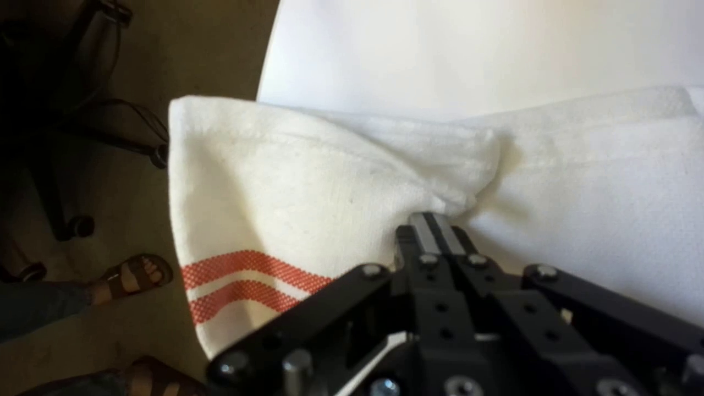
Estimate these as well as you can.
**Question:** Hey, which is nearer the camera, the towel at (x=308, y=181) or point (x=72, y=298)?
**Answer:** towel at (x=308, y=181)

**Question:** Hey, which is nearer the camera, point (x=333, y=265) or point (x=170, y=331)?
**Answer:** point (x=333, y=265)

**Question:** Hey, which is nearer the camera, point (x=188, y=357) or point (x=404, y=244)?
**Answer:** point (x=404, y=244)

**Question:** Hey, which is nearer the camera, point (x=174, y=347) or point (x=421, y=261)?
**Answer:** point (x=421, y=261)

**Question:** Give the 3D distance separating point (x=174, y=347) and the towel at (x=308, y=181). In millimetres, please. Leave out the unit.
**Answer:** 1396

